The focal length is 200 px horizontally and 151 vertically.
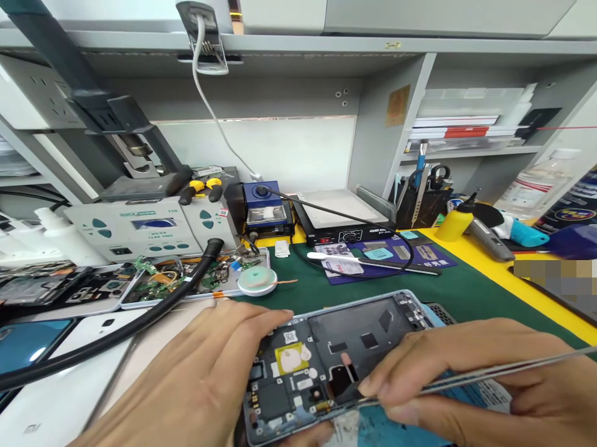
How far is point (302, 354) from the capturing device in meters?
0.146

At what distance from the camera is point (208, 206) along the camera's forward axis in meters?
0.268

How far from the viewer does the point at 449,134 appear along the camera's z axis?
32.5 cm

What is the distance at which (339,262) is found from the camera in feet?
0.991

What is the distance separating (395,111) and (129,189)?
425mm

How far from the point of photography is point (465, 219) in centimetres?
32.7

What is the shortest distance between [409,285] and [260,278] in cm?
19.6

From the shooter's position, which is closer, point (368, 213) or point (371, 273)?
point (371, 273)

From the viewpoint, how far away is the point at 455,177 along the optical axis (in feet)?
1.805

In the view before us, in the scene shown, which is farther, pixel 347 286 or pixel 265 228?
pixel 265 228

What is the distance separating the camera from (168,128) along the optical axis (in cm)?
44.0

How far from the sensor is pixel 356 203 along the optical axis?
40.3 cm

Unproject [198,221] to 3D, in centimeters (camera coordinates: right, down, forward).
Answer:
(-14.1, -0.3, 28.0)

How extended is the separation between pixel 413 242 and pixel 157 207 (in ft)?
1.319

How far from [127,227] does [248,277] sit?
18.8cm

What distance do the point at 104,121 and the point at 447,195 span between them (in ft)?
1.699

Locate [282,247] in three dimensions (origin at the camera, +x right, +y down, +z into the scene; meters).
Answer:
(-0.029, 0.055, 0.347)

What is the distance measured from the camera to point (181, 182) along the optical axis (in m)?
0.313

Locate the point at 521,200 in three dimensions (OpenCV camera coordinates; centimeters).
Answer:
(44.5, -6.0, 39.4)

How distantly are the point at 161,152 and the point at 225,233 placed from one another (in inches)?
6.81
